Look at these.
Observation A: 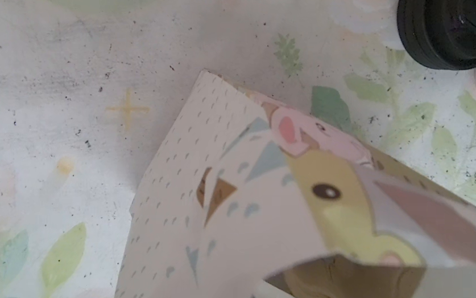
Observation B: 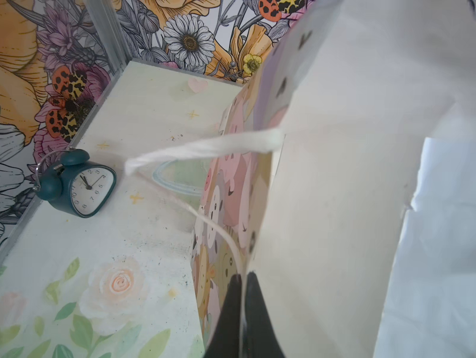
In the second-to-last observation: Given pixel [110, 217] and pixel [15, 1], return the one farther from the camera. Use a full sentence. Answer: Seen from the camera, of pixel [110, 217] and pixel [15, 1] the further one is pixel [110, 217].
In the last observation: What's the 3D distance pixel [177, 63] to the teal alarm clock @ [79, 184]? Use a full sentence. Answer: A straight line from pixel [177, 63] to the teal alarm clock @ [79, 184] would be 37.4 centimeters long.
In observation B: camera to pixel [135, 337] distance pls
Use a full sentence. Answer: Pixel [135, 337] lies at roughly 29.9 centimeters from the camera.
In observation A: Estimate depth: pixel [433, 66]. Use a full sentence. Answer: The camera depth at pixel [433, 66] is 33.9 centimeters.
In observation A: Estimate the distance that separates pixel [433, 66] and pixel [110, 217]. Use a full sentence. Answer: Between pixel [433, 66] and pixel [110, 217], the distance is 30.4 centimeters.
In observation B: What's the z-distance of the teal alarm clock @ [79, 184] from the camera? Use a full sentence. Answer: From where the picture was taken, the teal alarm clock @ [79, 184] is about 31.1 centimeters away.
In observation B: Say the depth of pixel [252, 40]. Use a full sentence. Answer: The camera is separated from pixel [252, 40] by 45.4 centimeters.
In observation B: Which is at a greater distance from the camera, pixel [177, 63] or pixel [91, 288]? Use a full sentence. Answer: Comparing pixel [177, 63] with pixel [91, 288], the object at greater depth is pixel [177, 63].
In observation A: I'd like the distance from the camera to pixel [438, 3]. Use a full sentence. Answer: Pixel [438, 3] has a depth from the camera of 30.1 centimeters.
